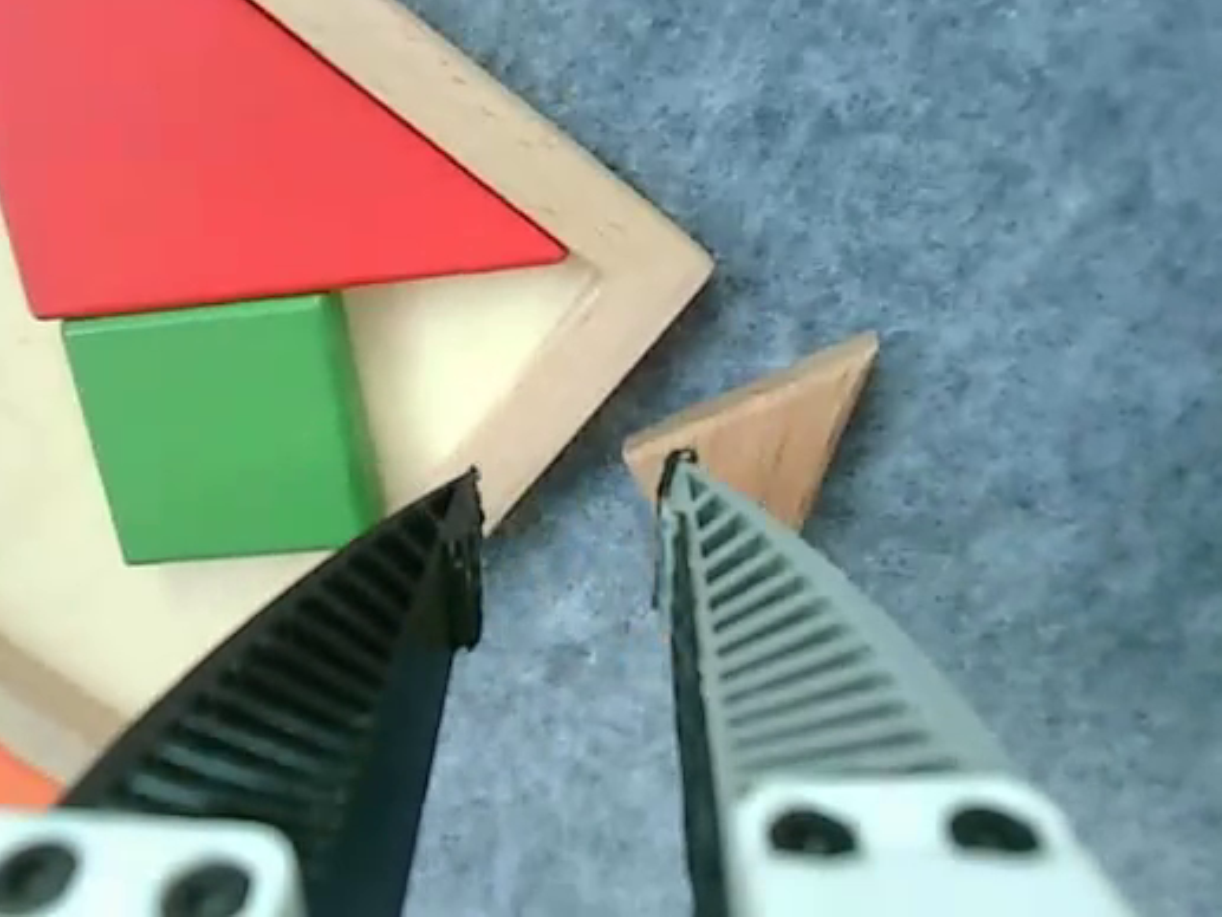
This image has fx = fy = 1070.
what depth is the large red triangle at column 187, row 93 at
Use cm. Reply in plain English.
Answer: About 12.6 cm.
i wonder if the green square at column 221, row 424 is wider than 5.9 cm
Answer: No.
i need the depth for the bare-wood triangle at column 764, row 433
Use cm. Reply in plain English.
Answer: Its depth is about 13.3 cm.
Q: distance between the green square at column 221, row 424 and the square wooden tray at column 599, row 289 in cm? Reply in plain English.
Answer: Around 5.2 cm, point to point.
